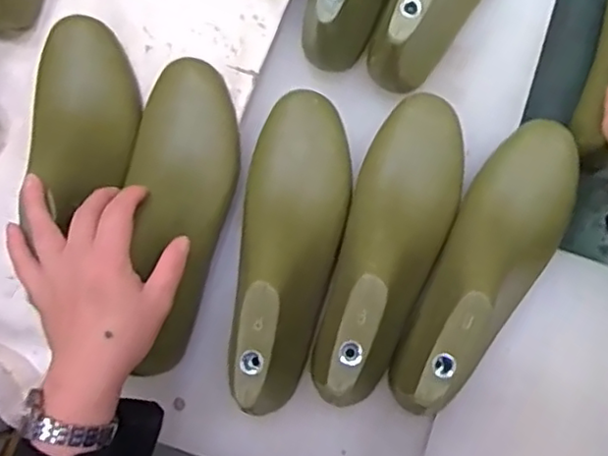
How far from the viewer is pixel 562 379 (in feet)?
1.69

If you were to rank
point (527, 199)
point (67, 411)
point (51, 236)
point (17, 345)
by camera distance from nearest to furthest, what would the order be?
point (67, 411)
point (51, 236)
point (527, 199)
point (17, 345)

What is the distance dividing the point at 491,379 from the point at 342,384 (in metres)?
0.15

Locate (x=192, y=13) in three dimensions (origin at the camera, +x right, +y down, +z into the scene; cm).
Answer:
(-10.0, -19.2, 58.5)

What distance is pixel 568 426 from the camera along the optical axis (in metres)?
0.51

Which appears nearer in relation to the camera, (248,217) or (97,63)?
(248,217)

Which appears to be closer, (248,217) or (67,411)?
(67,411)

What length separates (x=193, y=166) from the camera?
0.52m

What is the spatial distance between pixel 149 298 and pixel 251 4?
29.1cm

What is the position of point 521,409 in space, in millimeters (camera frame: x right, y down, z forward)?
(176, 147, 515)

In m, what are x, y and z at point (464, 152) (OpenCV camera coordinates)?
(0.133, -0.063, 0.533)

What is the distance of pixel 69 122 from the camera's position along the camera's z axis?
0.53 meters

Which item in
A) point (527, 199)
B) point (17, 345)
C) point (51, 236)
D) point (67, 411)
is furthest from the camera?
point (17, 345)

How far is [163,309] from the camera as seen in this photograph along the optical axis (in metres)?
0.43

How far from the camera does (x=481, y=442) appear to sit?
508 mm

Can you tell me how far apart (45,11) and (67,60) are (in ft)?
0.23

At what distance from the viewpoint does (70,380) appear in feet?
1.33

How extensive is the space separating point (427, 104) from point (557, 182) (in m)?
0.12

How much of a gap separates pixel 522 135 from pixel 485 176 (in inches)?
1.71

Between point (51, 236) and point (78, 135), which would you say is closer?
point (51, 236)

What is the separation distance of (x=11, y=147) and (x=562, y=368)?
19.58 inches

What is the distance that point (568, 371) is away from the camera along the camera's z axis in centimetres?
51.5

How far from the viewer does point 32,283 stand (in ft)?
1.46
